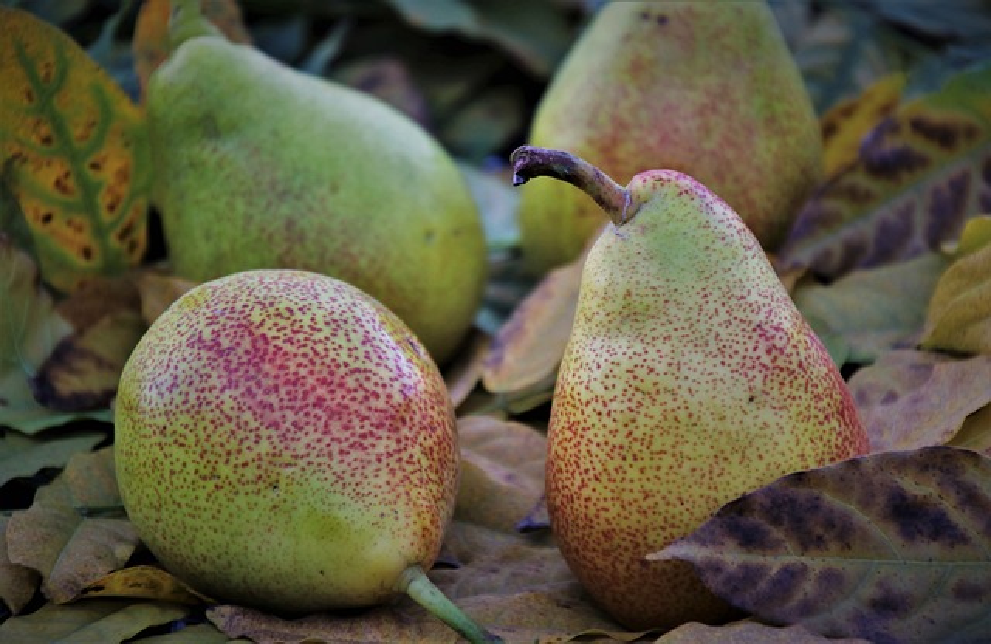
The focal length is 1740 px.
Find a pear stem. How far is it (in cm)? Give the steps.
Location: (575, 177)
Edges: (513, 150), (635, 208)
Size in pixels = sqrt((635 - 513)^2 + (208 - 150)^2) = 135 px
Physical size: about 2.6 cm
Depth = focal length * physical size / size in pixels = 1740 * 2.6 / 135 = 33.5 cm
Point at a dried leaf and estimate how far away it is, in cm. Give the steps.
Location: (872, 307)
Edges: (815, 330), (945, 268)
Size in pixels = sqrt((945 - 815)^2 + (330 - 268)^2) = 144 px
Physical size: about 3.6 cm
Depth = focal length * physical size / size in pixels = 1740 * 3.6 / 144 = 43.5 cm
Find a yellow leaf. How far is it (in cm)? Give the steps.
Location: (144, 587)
Edges: (82, 589), (214, 601)
Size in pixels = sqrt((214 - 82)^2 + (601 - 589)^2) = 133 px
Physical size: about 2.7 cm
Depth = focal length * physical size / size in pixels = 1740 * 2.7 / 133 = 35.3 cm
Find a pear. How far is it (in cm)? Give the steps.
Location: (675, 389)
Edges: (666, 626), (680, 175)
Size in pixels = sqrt((680 - 666)^2 + (626 - 175)^2) = 451 px
Physical size: about 8.7 cm
Depth = focal length * physical size / size in pixels = 1740 * 8.7 / 451 = 33.6 cm
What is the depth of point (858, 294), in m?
0.441
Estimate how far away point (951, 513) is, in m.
0.322
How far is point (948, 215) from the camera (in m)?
0.458
